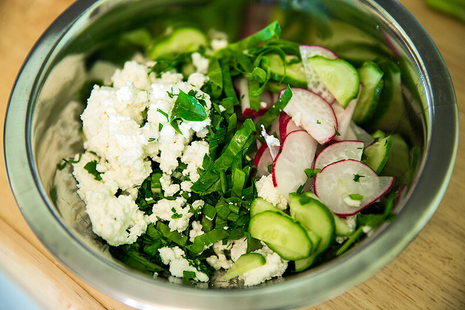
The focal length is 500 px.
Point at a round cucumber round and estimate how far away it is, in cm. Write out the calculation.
Pixel: (281, 235)
Edges: (252, 217), (310, 253)
Apparent size = sqrt((310 - 252)**2 + (253 - 217)**2) = 68 px
Actual size ~ 3.2 cm
Distance from the camera = focal length * actual size / apparent size = 500 * 3.2 / 68 = 23.5 cm
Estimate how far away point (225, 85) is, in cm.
29.3
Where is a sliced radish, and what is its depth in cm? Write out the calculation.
Pixel: (350, 186)
Edges: (313, 188), (391, 185)
Apparent size = sqrt((391 - 313)**2 + (188 - 185)**2) = 78 px
Actual size ~ 3.9 cm
Distance from the camera = focal length * actual size / apparent size = 500 * 3.9 / 78 = 25.0 cm
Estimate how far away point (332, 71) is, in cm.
27.9
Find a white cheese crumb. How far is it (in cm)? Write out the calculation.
Pixel: (179, 263)
Edges: (158, 249), (206, 281)
Apparent size = sqrt((206 - 158)**2 + (281 - 249)**2) = 58 px
Actual size ~ 2.9 cm
Distance from the camera = focal length * actual size / apparent size = 500 * 2.9 / 58 = 25.0 cm
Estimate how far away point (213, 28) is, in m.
0.33
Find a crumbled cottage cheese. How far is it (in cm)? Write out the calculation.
Pixel: (136, 147)
Edges: (113, 245), (162, 74)
Apparent size = sqrt((162 - 113)**2 + (245 - 74)**2) = 178 px
Actual size ~ 9.3 cm
Distance from the camera = focal length * actual size / apparent size = 500 * 9.3 / 178 = 26.1 cm
